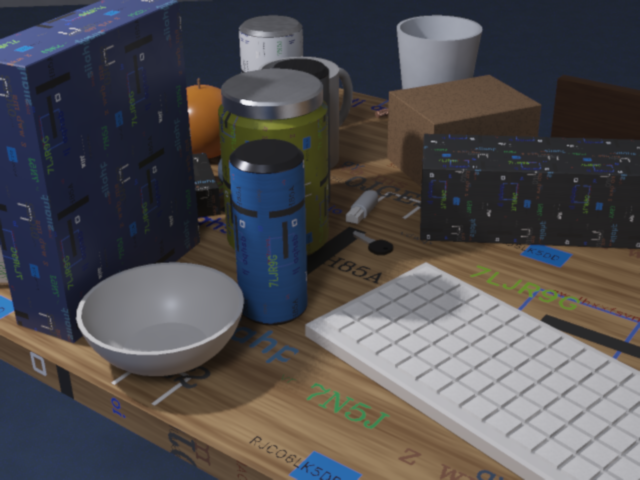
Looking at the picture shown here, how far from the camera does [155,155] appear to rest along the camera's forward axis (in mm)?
729

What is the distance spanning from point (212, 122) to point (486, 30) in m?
3.013

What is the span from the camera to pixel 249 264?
680mm

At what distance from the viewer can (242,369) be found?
660 millimetres

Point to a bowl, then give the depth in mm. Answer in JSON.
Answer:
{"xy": [161, 317], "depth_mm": 705}

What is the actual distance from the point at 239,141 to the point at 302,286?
0.128 m

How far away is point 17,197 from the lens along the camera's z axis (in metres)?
0.643

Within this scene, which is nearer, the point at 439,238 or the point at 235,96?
the point at 235,96

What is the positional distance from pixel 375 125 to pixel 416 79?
0.282ft

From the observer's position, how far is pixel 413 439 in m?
0.594

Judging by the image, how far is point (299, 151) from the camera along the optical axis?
661 millimetres

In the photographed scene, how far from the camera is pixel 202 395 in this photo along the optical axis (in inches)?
25.01

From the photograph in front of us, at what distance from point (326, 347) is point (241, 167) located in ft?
0.473

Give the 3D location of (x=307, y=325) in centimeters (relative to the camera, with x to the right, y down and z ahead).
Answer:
(-0.9, 6.3, 68.5)

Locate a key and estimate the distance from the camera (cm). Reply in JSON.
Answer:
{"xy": [375, 244], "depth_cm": 80.5}

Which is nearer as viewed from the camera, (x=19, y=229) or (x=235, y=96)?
(x=19, y=229)

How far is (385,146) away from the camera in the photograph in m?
0.993

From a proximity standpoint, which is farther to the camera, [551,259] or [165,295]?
[551,259]

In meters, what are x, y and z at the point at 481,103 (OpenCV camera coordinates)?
(0.155, -0.131, 0.897)
